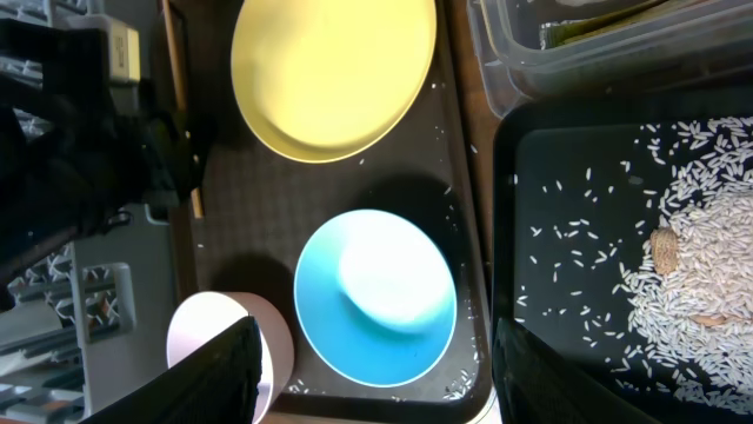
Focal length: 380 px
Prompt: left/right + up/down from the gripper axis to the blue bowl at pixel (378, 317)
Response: Right by 0.3 centimetres, down by 12.9 centimetres.

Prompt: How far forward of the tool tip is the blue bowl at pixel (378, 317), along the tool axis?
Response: Roughly 16.6 centimetres.

